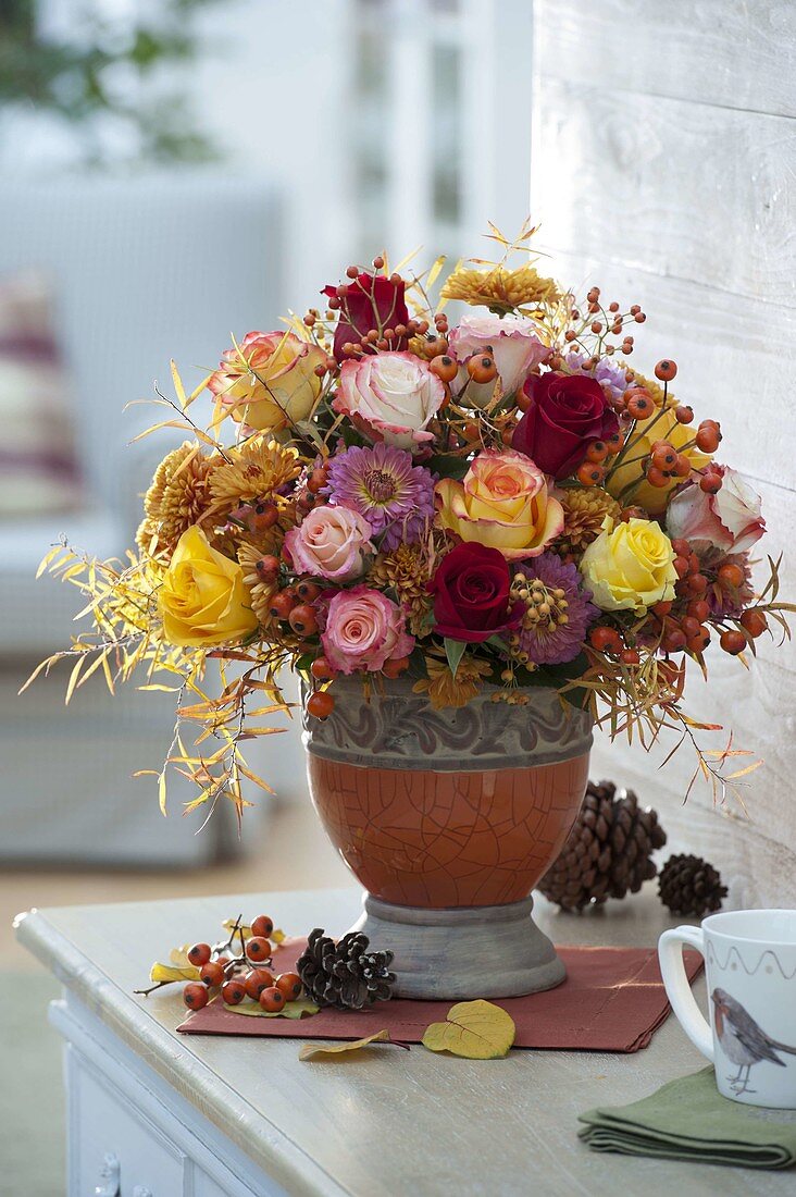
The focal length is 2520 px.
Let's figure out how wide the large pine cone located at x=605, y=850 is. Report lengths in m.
From the image, the width of the large pine cone located at x=605, y=850 is estimated at 0.08 metres.
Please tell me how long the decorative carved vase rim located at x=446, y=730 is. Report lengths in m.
The maximum extent of the decorative carved vase rim located at x=446, y=730 is roughly 0.16 metres.
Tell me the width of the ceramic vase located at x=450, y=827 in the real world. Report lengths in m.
The ceramic vase located at x=450, y=827 measures 0.19 metres across.
